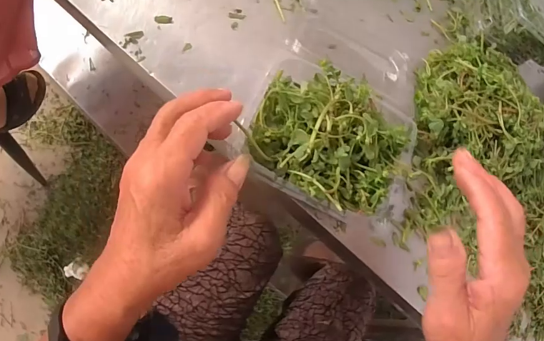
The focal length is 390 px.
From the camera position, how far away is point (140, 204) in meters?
0.20

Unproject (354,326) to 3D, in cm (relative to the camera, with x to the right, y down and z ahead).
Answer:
(10.7, 19.9, 45.4)

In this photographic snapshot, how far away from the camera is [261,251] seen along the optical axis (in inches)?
18.53

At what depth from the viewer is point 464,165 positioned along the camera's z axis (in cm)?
21.7

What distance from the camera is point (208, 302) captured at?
42.3 cm

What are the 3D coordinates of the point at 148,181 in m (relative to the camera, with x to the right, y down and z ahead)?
(-0.066, 0.006, 0.198)

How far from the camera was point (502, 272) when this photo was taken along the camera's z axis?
183 mm

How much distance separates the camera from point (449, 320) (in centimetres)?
19.1

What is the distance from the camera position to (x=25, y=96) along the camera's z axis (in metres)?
0.56

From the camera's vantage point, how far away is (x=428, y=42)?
0.42 meters

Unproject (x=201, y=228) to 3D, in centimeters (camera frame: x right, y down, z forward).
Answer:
(-3.9, 3.2, 21.2)

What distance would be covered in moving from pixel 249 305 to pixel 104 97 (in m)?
0.66

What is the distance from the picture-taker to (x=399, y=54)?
383 millimetres

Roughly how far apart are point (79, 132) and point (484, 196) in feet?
3.34
